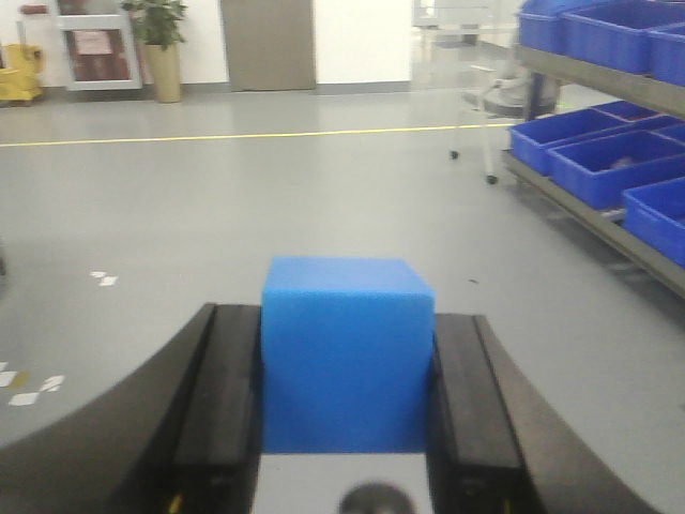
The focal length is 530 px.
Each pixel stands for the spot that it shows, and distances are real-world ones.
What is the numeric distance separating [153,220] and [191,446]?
2535mm

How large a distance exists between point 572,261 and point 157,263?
1623 mm

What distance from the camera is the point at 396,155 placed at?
10.509 ft

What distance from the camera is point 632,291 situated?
187.1cm

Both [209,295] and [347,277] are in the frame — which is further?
[209,295]

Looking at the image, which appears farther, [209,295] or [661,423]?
[209,295]

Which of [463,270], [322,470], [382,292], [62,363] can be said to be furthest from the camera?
[463,270]

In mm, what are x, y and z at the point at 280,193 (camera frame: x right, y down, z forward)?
(-260, -204, 2735)

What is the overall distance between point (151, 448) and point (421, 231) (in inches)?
89.66

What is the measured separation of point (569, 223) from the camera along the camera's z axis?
2343mm

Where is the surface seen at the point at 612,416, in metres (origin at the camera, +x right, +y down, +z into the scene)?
(0.727, 0.475, 1.381)

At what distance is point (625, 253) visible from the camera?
1.868 meters

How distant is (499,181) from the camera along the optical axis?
2786 mm

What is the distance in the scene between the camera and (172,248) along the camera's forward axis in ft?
7.336

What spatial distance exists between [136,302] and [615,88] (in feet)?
5.986

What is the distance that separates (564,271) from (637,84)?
0.692 m

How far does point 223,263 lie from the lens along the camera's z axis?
2.115 metres

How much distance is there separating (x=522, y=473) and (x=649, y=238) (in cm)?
193.8

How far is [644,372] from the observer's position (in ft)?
4.973

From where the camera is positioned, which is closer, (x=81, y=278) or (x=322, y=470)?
(x=322, y=470)

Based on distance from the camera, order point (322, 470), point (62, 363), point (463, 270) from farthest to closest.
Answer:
point (463, 270), point (62, 363), point (322, 470)

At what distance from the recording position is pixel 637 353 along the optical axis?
1.587m

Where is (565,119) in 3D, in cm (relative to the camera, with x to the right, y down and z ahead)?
(104.5, -50.5, 237.9)
